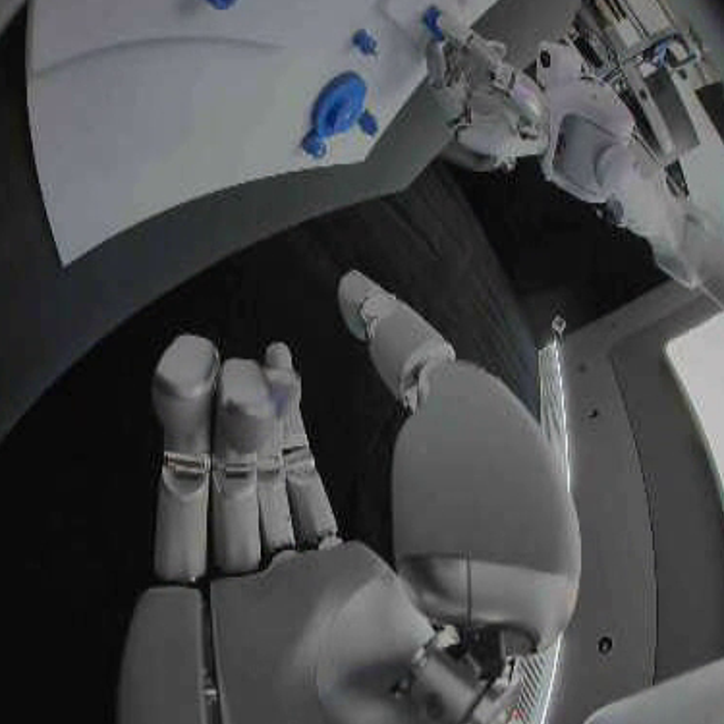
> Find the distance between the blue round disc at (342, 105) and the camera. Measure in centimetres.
Approx. 20.0 cm.
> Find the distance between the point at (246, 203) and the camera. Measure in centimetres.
Approx. 26.2 cm.
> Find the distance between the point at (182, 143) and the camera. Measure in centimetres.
Approx. 12.7 cm.
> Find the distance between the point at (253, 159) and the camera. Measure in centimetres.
Approx. 20.0 cm.
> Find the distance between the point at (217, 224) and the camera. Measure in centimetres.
Approx. 24.7 cm.
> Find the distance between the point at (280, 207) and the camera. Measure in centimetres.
Approx. 33.2 cm.
